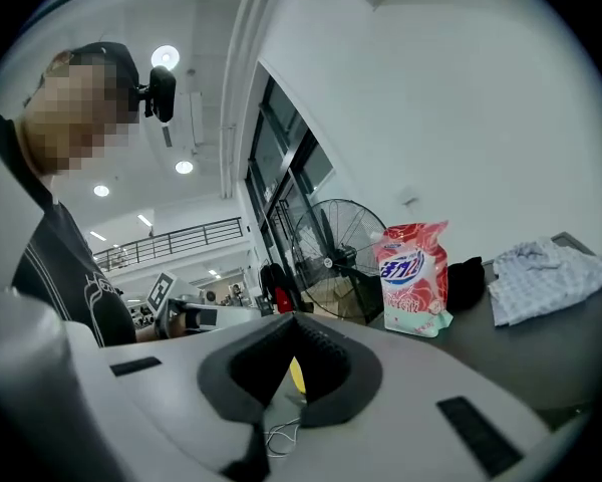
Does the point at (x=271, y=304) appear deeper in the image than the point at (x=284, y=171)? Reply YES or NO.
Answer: YES
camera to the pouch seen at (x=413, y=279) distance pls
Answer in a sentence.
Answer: The pouch seen at (x=413, y=279) lies at roughly 28 centimetres from the camera.
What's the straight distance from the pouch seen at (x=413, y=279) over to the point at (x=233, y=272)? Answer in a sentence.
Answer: Taking depth into account, the pouch seen at (x=413, y=279) and the point at (x=233, y=272) are 596 centimetres apart.
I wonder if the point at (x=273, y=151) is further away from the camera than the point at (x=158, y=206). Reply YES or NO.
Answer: NO
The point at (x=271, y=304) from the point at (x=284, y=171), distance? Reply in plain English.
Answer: Straight-line distance, the point at (x=271, y=304) to the point at (x=284, y=171): 282 centimetres.
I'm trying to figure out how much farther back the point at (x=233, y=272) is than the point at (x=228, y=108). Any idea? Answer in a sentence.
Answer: Along the viewing axis, the point at (x=233, y=272) lies beyond the point at (x=228, y=108) by 272 centimetres.
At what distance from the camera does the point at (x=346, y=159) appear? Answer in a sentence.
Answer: Seen from the camera, the point at (x=346, y=159) lies at a depth of 104 centimetres.
